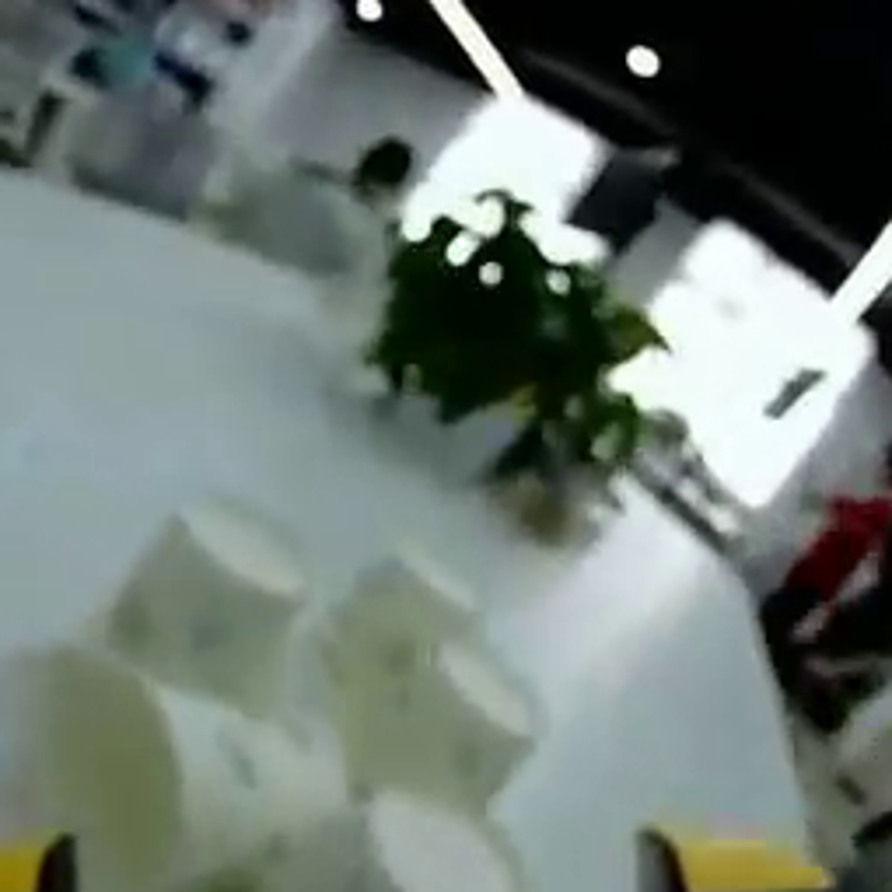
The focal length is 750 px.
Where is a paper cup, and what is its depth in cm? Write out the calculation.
Location: (211, 599)
Edges: (139, 564), (289, 639)
Size in pixels = √((289 − 139)² + (639 − 564)²) = 168 px
True size ≈ 5.5 cm
Distance = focal length × true size ÷ size in pixels = 750 × 5.5 ÷ 168 = 24.6 cm
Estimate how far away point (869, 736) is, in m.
3.953
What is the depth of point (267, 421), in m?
0.630
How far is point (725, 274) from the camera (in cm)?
490.7
